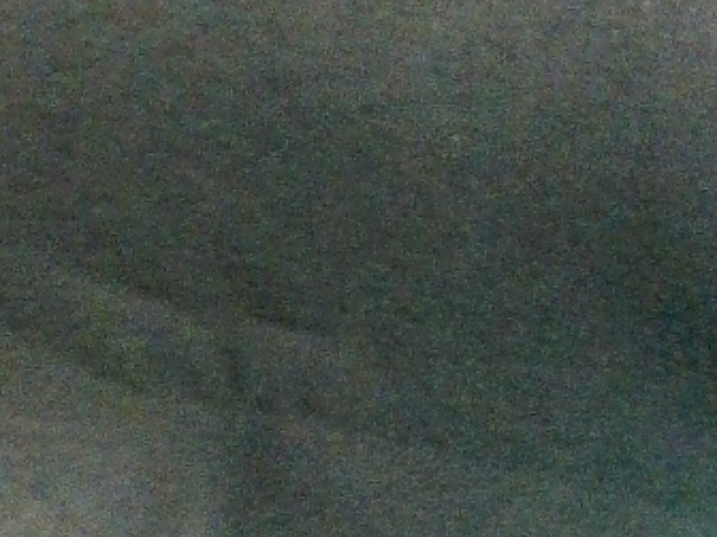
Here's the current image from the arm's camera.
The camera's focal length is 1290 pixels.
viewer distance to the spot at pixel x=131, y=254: 15 centimetres
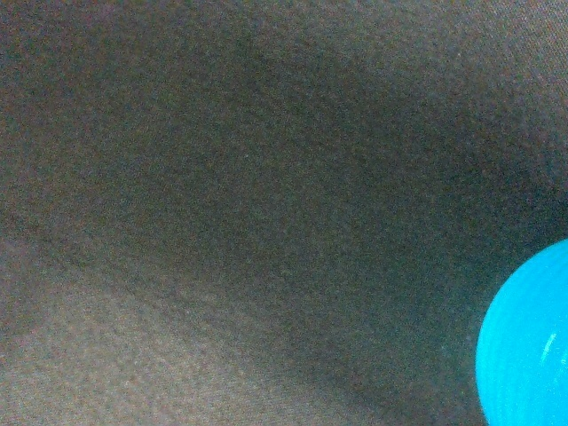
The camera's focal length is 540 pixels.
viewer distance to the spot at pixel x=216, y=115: 12 centimetres
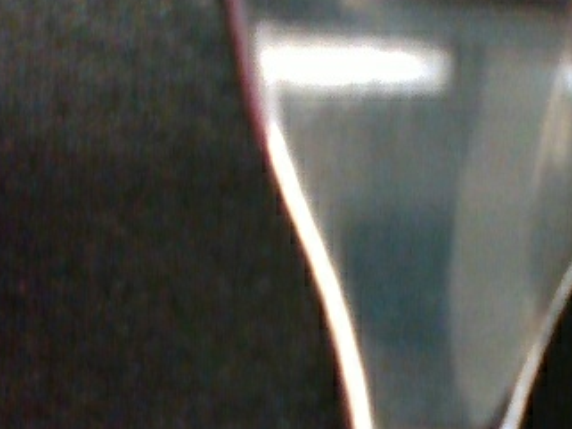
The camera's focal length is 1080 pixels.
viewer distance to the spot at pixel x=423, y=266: 6 centimetres
